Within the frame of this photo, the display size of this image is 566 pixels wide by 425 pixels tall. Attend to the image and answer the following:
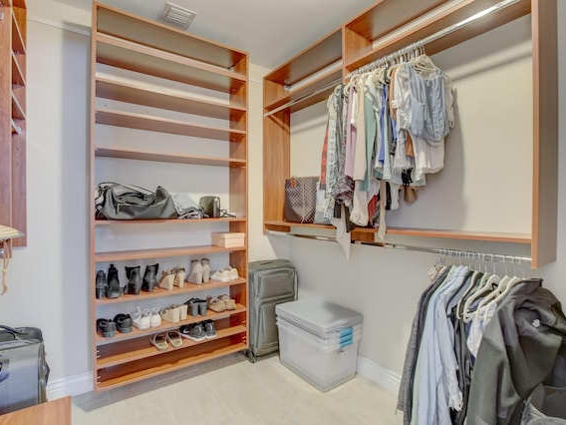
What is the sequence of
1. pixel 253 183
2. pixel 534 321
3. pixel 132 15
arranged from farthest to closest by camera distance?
pixel 253 183 → pixel 132 15 → pixel 534 321

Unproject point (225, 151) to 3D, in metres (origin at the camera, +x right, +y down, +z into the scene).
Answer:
(-0.48, -0.52, 2.55)

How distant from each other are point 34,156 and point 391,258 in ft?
7.70

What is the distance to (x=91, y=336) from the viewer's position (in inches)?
78.7

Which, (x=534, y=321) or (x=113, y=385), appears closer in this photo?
(x=534, y=321)

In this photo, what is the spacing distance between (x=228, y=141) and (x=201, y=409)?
1.93 metres

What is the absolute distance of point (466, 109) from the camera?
165 cm

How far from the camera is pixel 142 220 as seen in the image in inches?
73.2

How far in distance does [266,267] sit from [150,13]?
202 cm

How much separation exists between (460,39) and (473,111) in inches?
15.4

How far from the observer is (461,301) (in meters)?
1.30

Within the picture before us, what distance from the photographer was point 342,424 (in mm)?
1699

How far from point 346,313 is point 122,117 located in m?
2.00

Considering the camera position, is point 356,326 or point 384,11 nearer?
point 384,11

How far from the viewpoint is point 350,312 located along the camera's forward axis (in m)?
2.21

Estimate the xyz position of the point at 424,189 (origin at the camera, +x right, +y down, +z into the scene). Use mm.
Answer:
(849, -140, 1845)

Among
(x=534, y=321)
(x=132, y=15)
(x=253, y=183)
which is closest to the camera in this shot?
(x=534, y=321)

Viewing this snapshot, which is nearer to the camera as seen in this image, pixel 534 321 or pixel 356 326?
pixel 534 321

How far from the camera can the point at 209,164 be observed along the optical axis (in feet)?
7.96

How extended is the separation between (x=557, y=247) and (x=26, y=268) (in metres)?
2.81

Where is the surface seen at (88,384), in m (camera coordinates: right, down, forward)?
(-1.29, 1.14, 1.99)

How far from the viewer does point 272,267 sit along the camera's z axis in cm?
254

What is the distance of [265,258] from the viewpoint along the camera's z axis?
9.24ft
